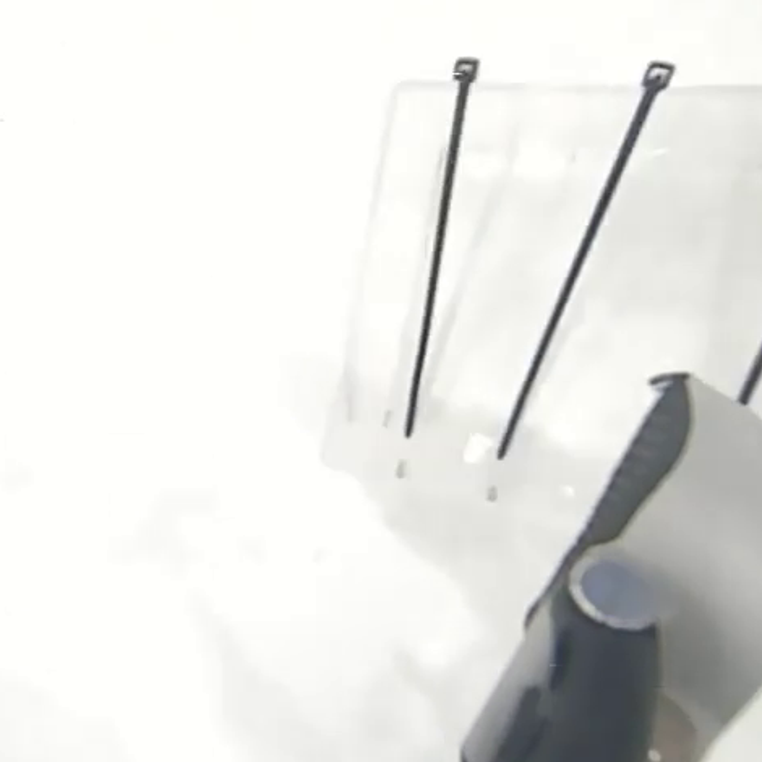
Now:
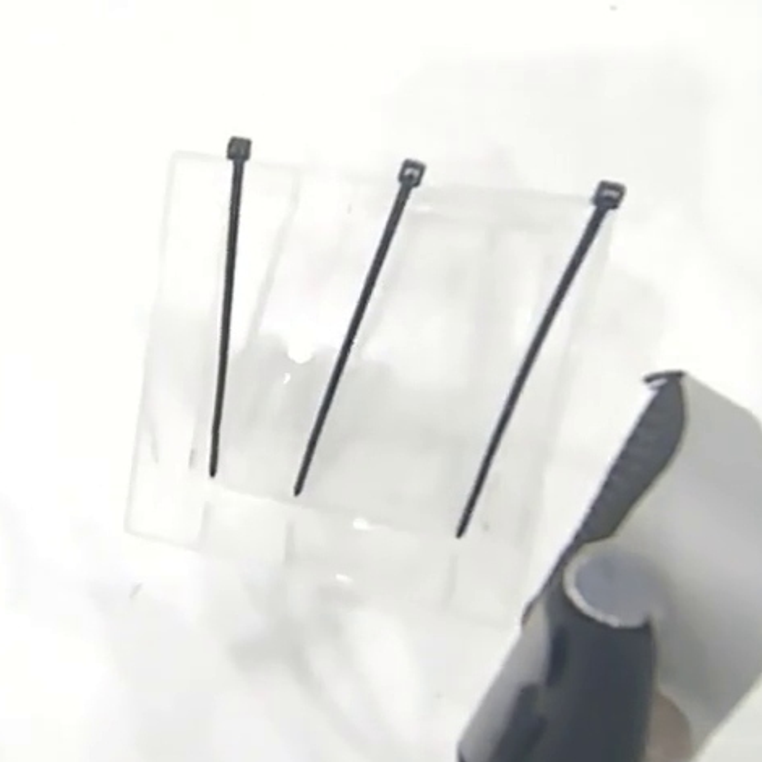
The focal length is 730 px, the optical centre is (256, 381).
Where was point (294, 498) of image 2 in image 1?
[497, 460]
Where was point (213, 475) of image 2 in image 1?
[408, 436]
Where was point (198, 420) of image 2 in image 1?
[397, 377]
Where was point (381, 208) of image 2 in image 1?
[618, 125]
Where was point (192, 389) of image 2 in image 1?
[394, 339]
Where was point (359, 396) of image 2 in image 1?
[581, 342]
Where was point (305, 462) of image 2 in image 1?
[512, 421]
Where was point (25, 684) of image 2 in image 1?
[200, 652]
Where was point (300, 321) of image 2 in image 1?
[516, 263]
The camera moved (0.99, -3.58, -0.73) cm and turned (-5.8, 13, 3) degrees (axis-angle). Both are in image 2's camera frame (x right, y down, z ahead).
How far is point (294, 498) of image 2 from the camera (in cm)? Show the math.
Same point in image 1: (497, 460)
Lens distortion: small
Without the rotation = (497, 460) rotated by (5.8, -13, -3) degrees = (324, 376)
Parallax in y = 376 − 498 = -122 px
Pixels from centre = 376 − 381 = -5 px
Depth = (focal length × move down − pixels from centre × move ahead) / parallax = (730 × (-3.58) − (-5) × (-0.73)) / (-122) = (-2613.4 − 3.65) / (-122) = -2617.05 / (-122) = 21.5 cm
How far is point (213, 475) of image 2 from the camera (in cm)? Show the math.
Same point in image 1: (408, 436)
Lens distortion: small
Without the rotation = (408, 436) rotated by (5.8, -13, -3) degrees = (241, 358)
Parallax in y = 358 − 475 = -117 px
Pixels from centre = 358 − 381 = -23 px
Depth = (focal length × move down − pixels from centre × move ahead) / parallax = (730 × (-3.58) − (-23) × (-0.73)) / (-117) = (-2613.4 − 16.79) / (-117) = -2630.19 / (-117) = 22.5 cm
